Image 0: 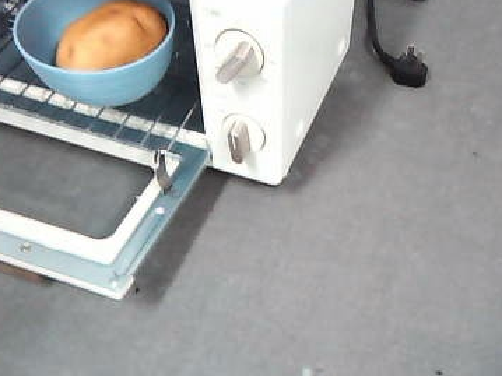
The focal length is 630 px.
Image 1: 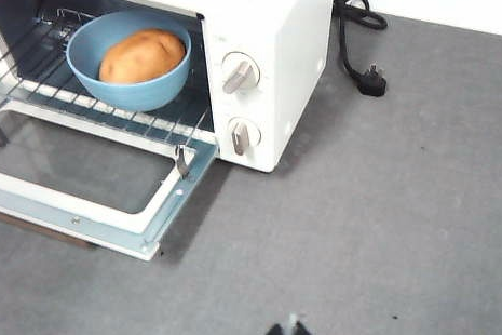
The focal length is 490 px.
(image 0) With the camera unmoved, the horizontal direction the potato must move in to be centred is right.
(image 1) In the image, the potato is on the left.
